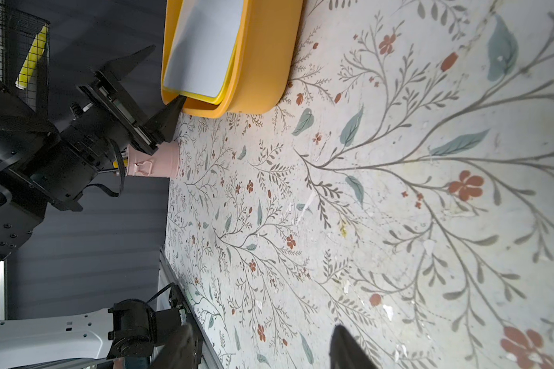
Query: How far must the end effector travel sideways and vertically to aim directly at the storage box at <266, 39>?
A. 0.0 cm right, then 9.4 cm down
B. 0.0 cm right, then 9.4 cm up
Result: B. 0.0 cm right, then 9.4 cm up
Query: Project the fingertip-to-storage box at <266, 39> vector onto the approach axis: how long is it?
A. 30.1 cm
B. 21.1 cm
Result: B. 21.1 cm
